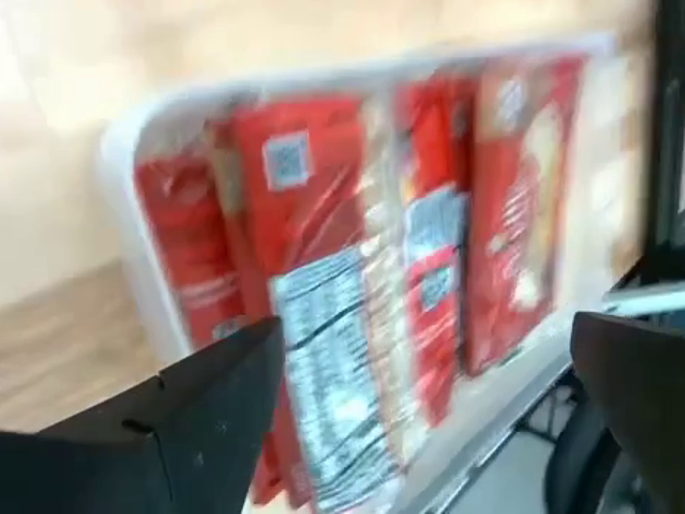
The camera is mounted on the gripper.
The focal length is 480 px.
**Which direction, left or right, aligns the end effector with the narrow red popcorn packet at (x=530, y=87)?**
right

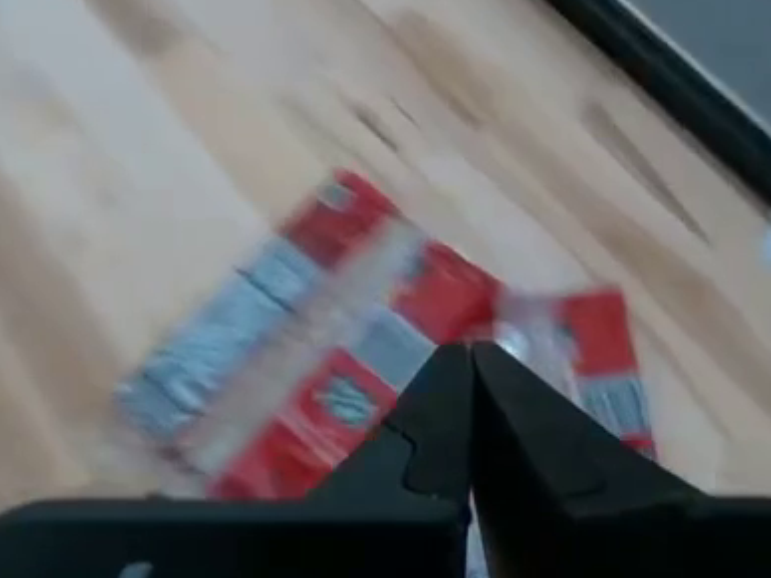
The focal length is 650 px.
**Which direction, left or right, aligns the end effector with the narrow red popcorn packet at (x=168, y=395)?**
left

